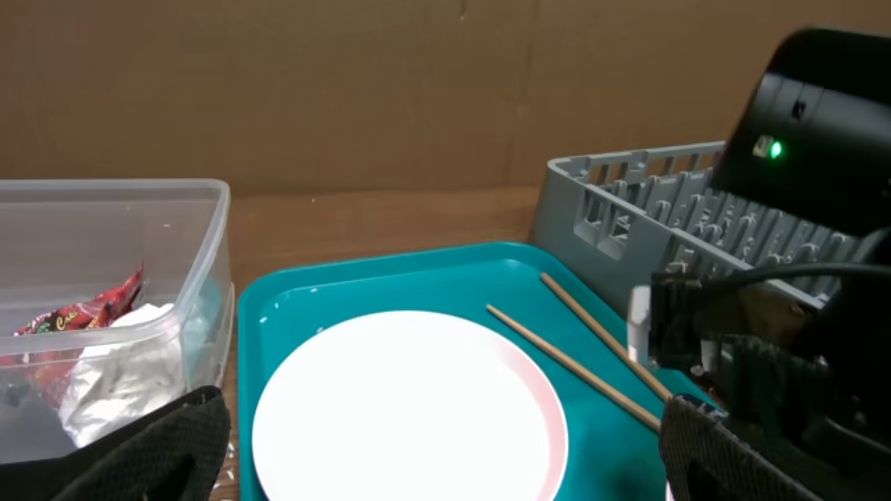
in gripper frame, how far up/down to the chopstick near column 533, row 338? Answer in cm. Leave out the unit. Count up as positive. -15
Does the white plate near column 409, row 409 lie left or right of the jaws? left
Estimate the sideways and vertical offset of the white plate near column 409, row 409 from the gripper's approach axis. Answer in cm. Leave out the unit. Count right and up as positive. (-2, -15)
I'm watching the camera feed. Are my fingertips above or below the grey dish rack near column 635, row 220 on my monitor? below
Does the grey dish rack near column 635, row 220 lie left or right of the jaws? right
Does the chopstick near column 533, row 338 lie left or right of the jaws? right
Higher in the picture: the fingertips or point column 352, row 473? the fingertips
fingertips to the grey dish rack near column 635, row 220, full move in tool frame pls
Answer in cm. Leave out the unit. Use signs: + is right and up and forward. (16, -7, 29)
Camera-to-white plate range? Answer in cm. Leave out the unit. 30
